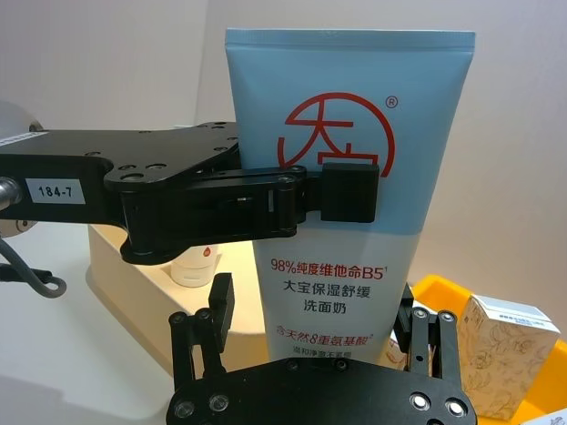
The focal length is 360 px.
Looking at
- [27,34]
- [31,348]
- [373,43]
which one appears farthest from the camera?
[27,34]

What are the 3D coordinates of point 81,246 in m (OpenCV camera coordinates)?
(-0.239, 0.040, 0.423)

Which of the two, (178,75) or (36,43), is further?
(178,75)

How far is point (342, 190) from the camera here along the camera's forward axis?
0.10 m

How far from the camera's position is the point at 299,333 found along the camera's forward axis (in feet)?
0.46

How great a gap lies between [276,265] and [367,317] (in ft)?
0.13

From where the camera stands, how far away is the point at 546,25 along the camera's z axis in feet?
1.16

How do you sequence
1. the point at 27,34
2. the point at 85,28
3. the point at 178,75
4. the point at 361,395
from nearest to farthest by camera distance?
the point at 361,395
the point at 27,34
the point at 85,28
the point at 178,75

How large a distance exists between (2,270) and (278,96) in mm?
154

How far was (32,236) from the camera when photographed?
0.42m

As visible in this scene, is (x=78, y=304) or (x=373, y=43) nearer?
(x=373, y=43)

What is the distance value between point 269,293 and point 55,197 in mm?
82

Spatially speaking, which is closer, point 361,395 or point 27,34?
point 361,395

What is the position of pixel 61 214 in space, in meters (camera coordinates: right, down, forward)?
(-0.076, 0.001, 0.122)

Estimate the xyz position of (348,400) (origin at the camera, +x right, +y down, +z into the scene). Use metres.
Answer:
(0.020, 0.057, 0.108)

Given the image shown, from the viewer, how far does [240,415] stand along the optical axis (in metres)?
0.10

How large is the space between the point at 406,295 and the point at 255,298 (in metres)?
0.28

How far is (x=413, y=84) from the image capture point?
0.300 feet

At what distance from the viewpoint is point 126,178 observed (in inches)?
3.75

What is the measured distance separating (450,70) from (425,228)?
0.42 meters

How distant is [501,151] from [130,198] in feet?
1.39

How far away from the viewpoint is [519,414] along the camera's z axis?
12.64 inches

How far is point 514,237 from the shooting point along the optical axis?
0.40 m
